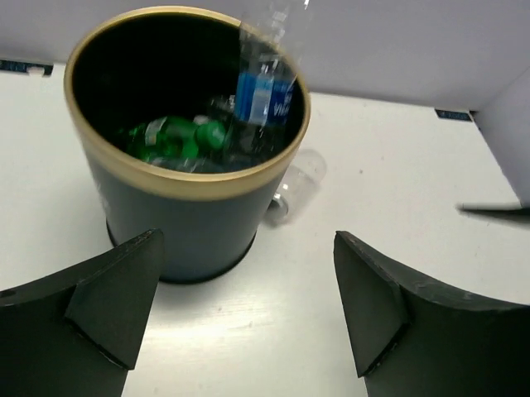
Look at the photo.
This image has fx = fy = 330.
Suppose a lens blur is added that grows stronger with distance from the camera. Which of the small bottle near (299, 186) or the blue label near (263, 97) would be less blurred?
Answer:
the blue label
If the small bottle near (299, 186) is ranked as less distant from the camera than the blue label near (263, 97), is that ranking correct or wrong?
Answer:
wrong
